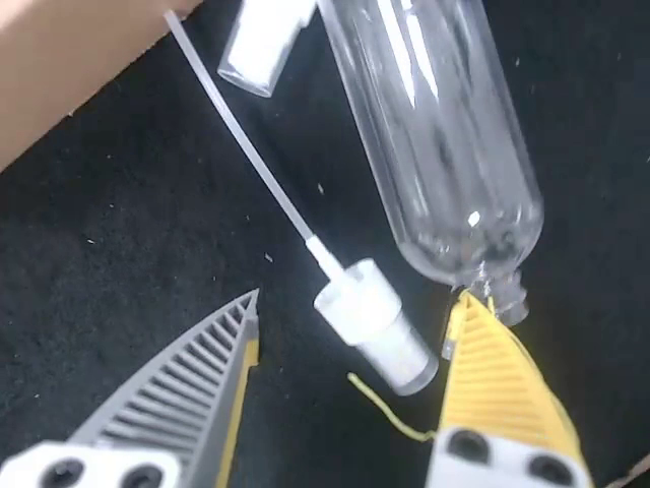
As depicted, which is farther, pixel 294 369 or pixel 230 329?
pixel 294 369

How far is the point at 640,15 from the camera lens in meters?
0.162

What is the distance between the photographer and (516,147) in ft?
0.424

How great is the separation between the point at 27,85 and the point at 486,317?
0.140m

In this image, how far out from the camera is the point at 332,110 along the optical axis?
0.536 ft

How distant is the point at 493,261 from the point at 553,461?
0.064 meters

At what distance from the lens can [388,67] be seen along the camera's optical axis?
0.127 m

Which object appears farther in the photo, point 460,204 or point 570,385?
point 570,385

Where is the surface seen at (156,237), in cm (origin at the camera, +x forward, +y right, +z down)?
(16.5, -5.6, -0.1)

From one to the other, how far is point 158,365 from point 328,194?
0.088 meters

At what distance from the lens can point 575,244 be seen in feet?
0.536

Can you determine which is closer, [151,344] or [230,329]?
[230,329]

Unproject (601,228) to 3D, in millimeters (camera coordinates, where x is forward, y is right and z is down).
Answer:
(163, 102, -4)

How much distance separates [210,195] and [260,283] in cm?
3.6

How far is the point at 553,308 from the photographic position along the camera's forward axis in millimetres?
164

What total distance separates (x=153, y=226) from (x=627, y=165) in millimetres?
169

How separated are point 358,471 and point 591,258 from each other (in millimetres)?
112

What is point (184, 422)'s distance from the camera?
86 millimetres

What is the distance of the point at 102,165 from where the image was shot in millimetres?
165

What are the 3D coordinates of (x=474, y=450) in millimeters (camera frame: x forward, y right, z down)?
(78, 27, 36)

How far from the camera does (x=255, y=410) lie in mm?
166
